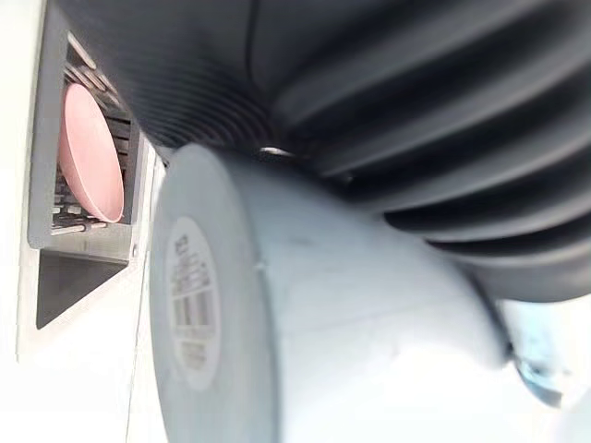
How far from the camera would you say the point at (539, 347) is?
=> around 6.4 cm
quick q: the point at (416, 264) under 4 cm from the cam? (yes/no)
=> no
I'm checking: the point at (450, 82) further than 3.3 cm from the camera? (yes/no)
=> yes
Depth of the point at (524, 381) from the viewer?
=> around 6.9 cm
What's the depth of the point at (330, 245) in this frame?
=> around 5.8 cm
